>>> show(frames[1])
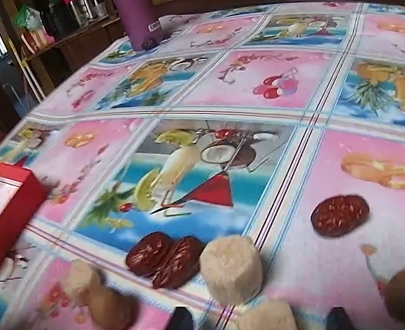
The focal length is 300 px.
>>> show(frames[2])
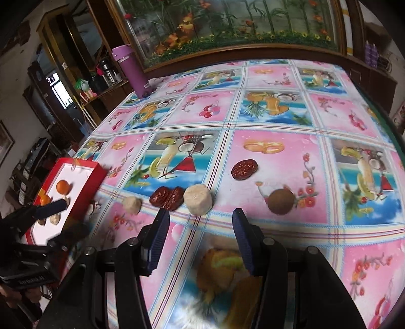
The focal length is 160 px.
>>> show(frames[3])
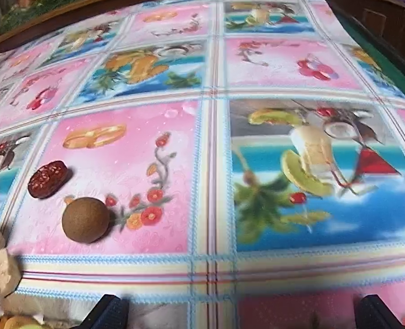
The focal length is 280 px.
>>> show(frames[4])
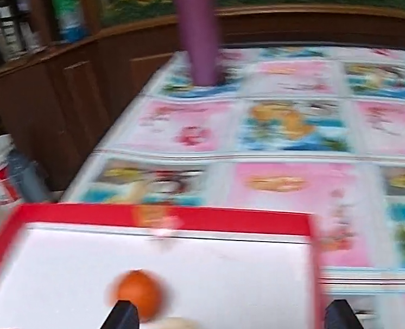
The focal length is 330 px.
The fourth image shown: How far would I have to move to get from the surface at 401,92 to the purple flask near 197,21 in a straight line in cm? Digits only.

31.0

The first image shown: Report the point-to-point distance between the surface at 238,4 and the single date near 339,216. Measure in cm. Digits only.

121.2

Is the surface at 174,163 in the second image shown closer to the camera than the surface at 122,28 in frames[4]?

Yes.

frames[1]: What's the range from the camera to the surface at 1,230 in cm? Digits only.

20.3

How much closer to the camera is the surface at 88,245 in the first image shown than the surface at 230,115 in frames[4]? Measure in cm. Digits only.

23.5

